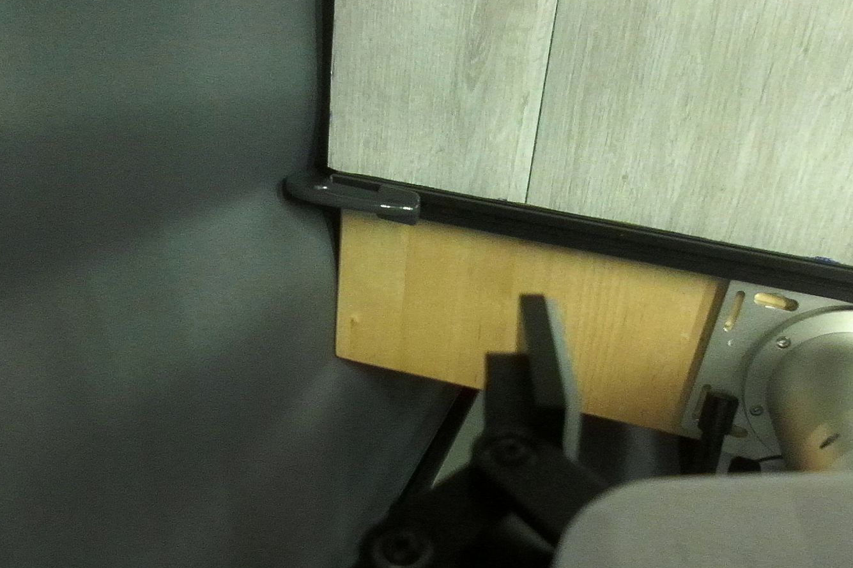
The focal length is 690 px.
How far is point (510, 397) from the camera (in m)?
0.124
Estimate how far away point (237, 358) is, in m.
0.473
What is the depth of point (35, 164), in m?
0.316
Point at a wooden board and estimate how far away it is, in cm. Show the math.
Location: (434, 278)
Edge pixels: (339, 280), (700, 356)
Span in pixels = sqrt((700 - 339)**2 + (356 - 280)**2) = 369 px
Actual span ~ 29.0 cm
Distance = focal length * actual span / span in pixels = 690 * 29.0 / 369 = 54.2 cm
